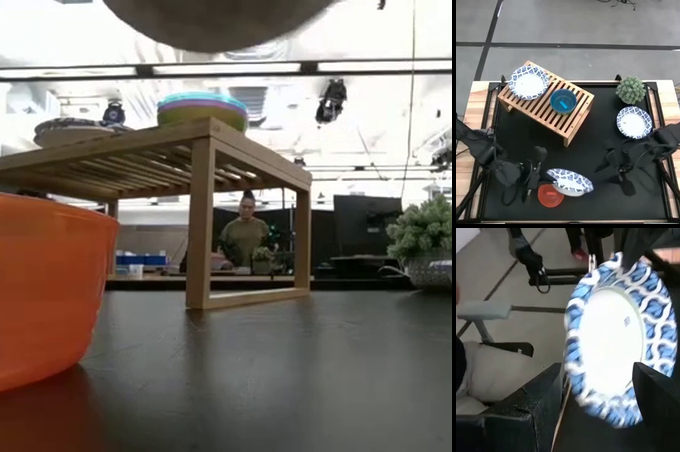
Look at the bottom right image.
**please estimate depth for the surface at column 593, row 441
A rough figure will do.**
39 cm

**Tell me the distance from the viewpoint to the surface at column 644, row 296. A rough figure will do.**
24 cm

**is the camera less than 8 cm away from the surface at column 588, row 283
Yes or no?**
no

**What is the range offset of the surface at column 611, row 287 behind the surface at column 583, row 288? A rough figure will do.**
4 cm

